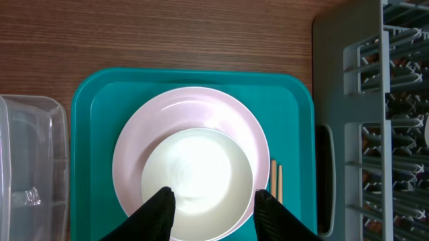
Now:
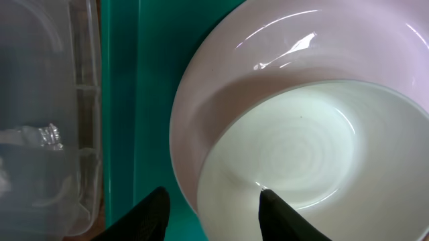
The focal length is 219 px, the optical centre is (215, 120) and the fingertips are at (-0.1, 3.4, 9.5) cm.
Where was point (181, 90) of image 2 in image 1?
[119, 153]
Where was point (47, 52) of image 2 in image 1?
[35, 144]
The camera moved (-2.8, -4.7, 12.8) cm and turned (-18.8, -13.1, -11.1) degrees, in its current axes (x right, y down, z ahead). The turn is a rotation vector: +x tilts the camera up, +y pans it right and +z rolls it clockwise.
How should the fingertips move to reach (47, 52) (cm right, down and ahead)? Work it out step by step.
Same point in image 1: (35, 144)
Lens distortion: small
Corrected for the turn = (35, 144) rotated by (18.8, 13.1, 11.1) degrees = (107, 46)
Disparity in x = 107 - 47 = 60 px
Pixels from centre = 107 - 215 = -108 px
Depth = (focal length * move right - pixels from centre * move ahead) / disparity = (219 * (-2.8) - (-108) * 12.8) / 60 = (-613.2 - (-1382.4)) / 60 = 769.2 / 60 = 12.8 cm
Right of the camera ≈ -10.0 cm
Down from the camera ≈ -4.1 cm
Offset = (right, down, depth) - fingertips = (-10.0, -4.1, 12.8) - (-0.1, 3.4, 9.5) = (-9.9, -7.5, 3.3) cm
Would the fingertips close on that exact spot? no
